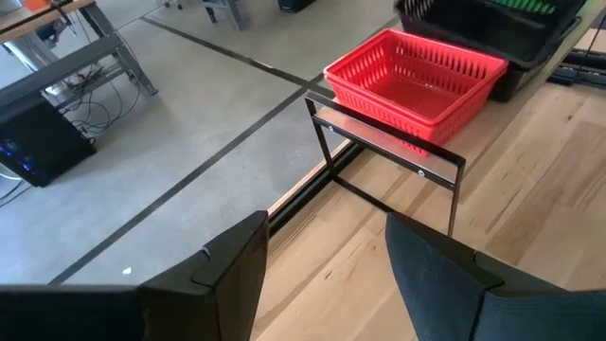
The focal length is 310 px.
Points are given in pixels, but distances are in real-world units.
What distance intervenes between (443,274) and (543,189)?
463 mm

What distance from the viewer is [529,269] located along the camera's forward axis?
363 millimetres

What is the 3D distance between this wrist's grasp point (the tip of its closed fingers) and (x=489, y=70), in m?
0.31

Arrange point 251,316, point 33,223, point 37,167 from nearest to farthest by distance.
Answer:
point 251,316
point 33,223
point 37,167

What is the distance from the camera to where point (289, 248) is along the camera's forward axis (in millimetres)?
459

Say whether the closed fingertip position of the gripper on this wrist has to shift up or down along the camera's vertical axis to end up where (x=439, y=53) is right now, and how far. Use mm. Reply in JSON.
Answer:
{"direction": "up", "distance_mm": 162}

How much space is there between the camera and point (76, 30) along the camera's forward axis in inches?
111.66

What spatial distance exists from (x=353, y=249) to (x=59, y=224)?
2.32m

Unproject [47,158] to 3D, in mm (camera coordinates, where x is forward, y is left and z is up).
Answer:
(2306, 1959, 111)

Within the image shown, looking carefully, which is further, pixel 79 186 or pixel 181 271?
pixel 79 186

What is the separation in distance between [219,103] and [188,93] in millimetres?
422

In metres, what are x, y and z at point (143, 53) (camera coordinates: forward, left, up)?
(3.520, 1.873, 1.387)

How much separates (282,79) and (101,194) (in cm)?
156.9

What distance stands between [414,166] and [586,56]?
489 millimetres

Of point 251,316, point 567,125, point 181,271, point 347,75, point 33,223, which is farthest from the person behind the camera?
point 33,223

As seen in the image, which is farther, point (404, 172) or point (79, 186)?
point (79, 186)

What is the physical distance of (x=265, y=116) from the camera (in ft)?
7.24

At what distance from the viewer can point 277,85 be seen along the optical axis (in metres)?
2.43

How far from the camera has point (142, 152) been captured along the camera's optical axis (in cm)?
229.5

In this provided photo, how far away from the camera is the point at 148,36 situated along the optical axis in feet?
12.35

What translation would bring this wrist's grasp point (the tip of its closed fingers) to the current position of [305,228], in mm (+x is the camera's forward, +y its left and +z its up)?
(365, 10, -67)

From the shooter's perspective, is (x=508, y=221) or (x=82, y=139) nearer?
(x=508, y=221)

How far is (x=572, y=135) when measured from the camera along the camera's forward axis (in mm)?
471

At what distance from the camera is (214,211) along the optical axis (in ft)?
5.67

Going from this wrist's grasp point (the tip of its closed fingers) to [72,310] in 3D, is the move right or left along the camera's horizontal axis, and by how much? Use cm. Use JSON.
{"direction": "left", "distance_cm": 3.6}

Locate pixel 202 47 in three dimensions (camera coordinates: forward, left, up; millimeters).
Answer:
(3289, 1111, 1353)

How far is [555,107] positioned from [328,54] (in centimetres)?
220.9
